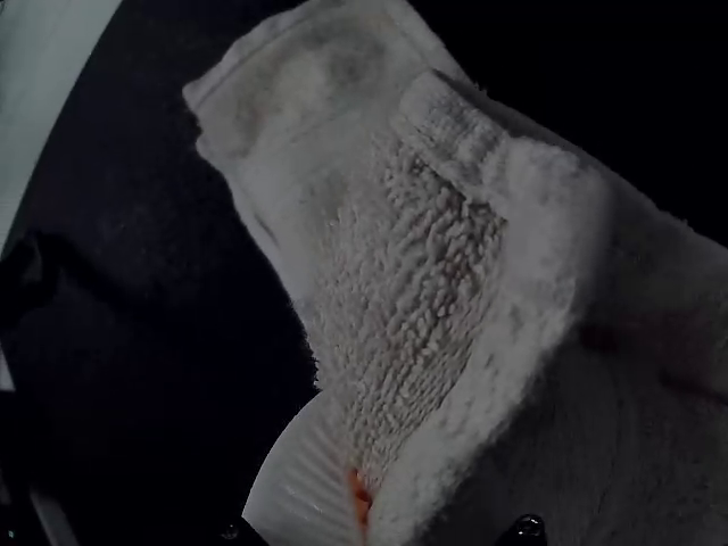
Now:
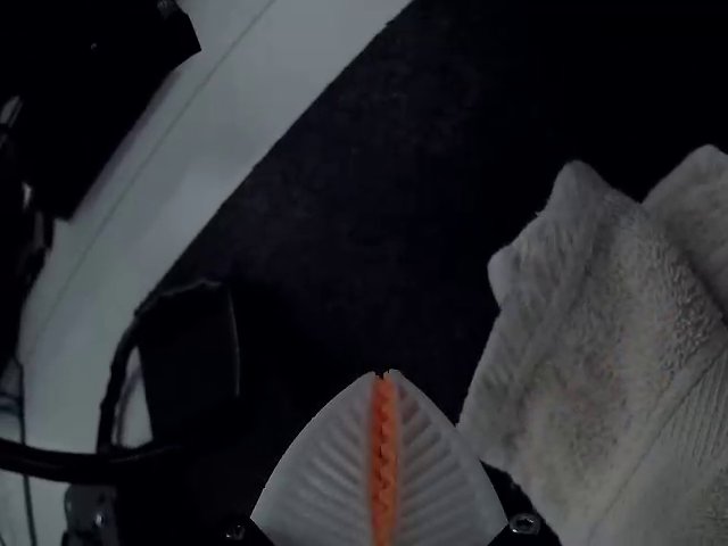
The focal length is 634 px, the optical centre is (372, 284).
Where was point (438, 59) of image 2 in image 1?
[137, 25]
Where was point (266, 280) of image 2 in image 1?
[56, 219]
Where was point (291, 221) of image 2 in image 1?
[65, 172]
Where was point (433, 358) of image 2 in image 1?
[145, 211]
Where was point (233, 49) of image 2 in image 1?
[26, 77]
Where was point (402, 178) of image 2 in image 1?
[120, 110]
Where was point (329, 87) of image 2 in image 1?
[80, 74]
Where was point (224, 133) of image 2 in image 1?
[25, 139]
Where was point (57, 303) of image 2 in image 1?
out of view
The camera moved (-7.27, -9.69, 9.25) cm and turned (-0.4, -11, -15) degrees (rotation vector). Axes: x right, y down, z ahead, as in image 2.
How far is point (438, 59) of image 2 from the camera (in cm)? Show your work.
In image 1: (137, 25)
Lens distortion: too large to triangulate
Estimated depth ≈ 30.6 cm
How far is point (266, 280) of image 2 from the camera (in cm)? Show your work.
In image 1: (56, 219)
Lens distortion: too large to triangulate
Estimated depth ≈ 34.8 cm
